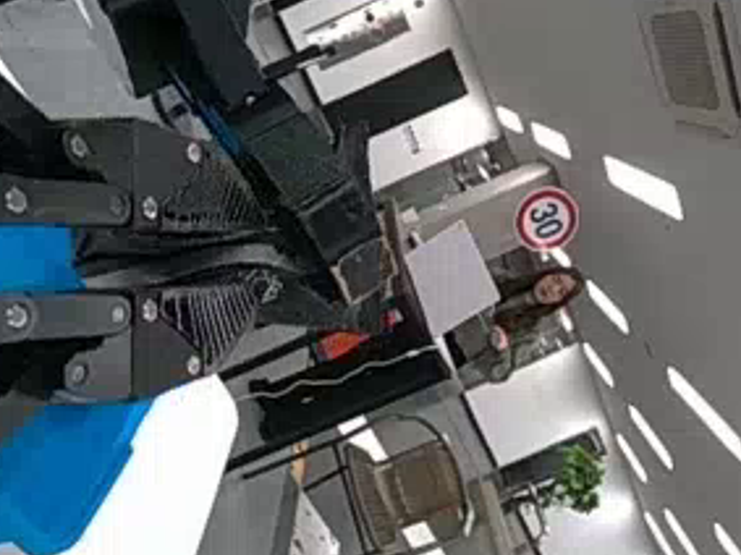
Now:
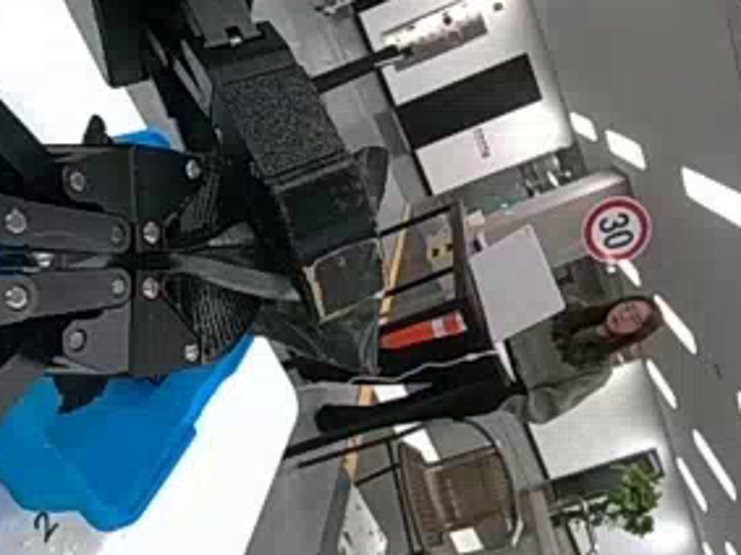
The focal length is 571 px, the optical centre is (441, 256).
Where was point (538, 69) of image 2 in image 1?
[462, 64]
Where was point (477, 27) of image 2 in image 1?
[400, 24]
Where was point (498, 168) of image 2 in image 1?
[430, 164]
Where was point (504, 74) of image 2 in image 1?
[429, 70]
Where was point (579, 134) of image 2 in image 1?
[506, 127]
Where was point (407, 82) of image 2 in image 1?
[332, 80]
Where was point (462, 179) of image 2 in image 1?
[394, 176]
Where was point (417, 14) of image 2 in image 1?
[339, 12]
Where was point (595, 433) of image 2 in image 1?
[539, 418]
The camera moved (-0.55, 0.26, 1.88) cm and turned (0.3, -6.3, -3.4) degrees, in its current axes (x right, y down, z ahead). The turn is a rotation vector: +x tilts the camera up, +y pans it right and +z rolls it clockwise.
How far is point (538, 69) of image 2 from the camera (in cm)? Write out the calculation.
In image 1: (462, 64)
Lens distortion: small
Corrected for the turn = (462, 64) rotated by (-0.3, 6.3, 3.4) degrees = (537, 69)
Shift in x = 537 - 538 = -1 px, too small to triangulate
Estimated depth: about 762.3 cm
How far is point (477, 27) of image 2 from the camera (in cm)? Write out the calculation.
In image 1: (400, 24)
Lens distortion: small
Corrected for the turn = (400, 24) rotated by (-0.3, 6.3, 3.4) degrees = (477, 27)
Shift in x = 477 - 477 = 0 px, too small to triangulate
Estimated depth: about 737.1 cm
